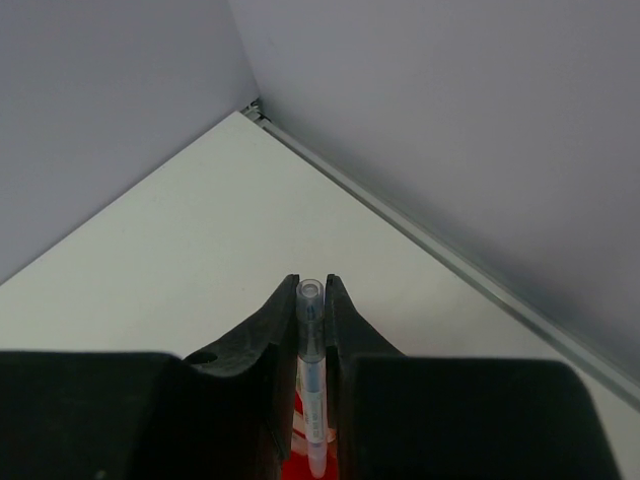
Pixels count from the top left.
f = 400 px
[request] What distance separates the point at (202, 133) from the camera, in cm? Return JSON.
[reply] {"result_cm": 52.8}
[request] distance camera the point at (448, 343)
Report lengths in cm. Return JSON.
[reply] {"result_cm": 35.0}
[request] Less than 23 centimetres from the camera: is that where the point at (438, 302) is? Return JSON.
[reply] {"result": false}
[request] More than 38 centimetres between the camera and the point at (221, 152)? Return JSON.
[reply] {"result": true}
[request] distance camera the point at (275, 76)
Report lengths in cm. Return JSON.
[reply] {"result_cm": 48.1}
